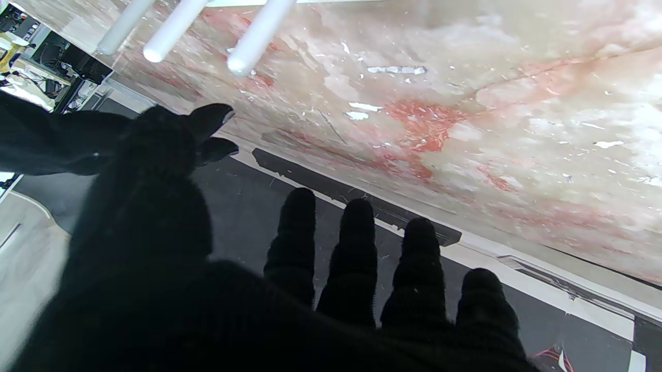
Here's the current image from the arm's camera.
depth from camera for the spot at (255,100) 44.0 cm
Depth-wise, which is further back, the spot at (66,47) or the spot at (526,136)? The spot at (66,47)
Need depth of the spot at (96,31) from the camera. 48.0 cm
